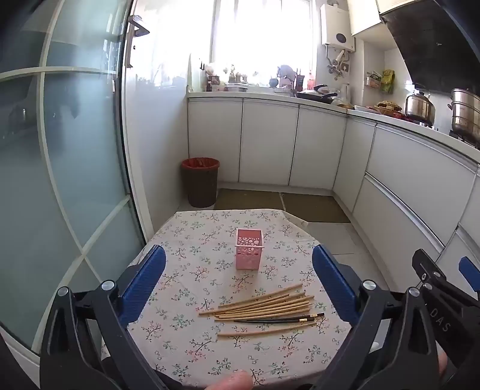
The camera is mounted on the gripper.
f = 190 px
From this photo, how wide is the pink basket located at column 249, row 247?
70mm
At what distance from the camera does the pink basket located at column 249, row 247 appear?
467mm
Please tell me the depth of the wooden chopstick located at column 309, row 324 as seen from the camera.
351mm
